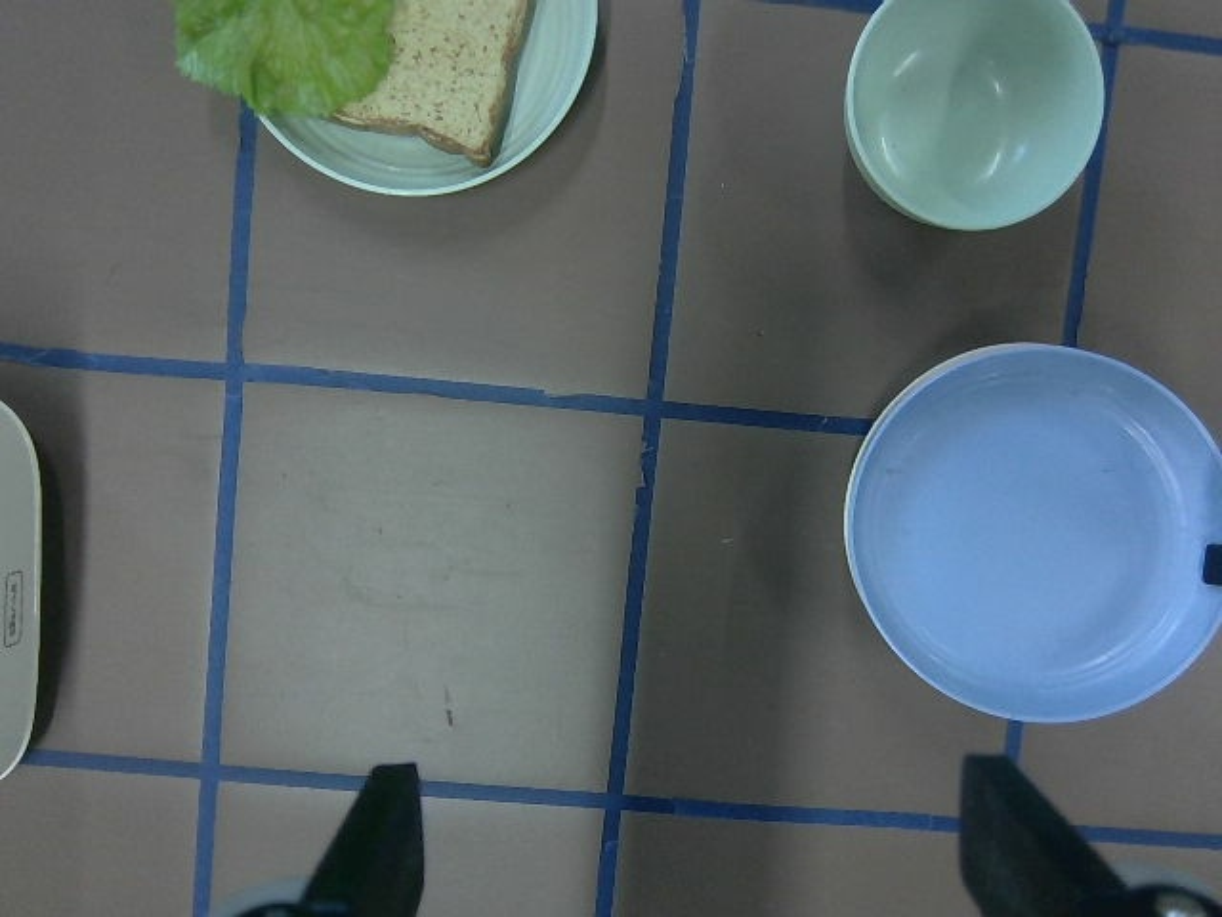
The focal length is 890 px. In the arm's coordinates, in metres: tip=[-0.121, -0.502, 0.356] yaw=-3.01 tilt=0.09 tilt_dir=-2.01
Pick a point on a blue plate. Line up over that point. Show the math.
Blue plate: at (1041, 526)
Going straight down, the gripper lands at: (614, 535)
Error right in the picture: about 0.252 m
Error up in the picture: about -0.001 m
Picture right, in the arm's axes = (cos(yaw), sin(yaw)) = (cos(-3.01), sin(-3.01)) = (-0.991, -0.131)
Picture up, in the arm's axes = (-sin(yaw), cos(yaw)) = (0.131, -0.991)
Move = error right * picture right + error up * picture up = 0.252 * (-0.991, -0.131) + (-0.001) * (0.131, -0.991) = (-0.250, -0.032) m
Target = tip + move = (-0.121, -0.502) + (-0.250, -0.032) = (-0.371, -0.534) m
Distance to move = sqrt((-0.250)^2 + (-0.032)^2) = 0.252 m
Lined up to begin with (within 0.02 m)? 0.252 >= 0.02, so no
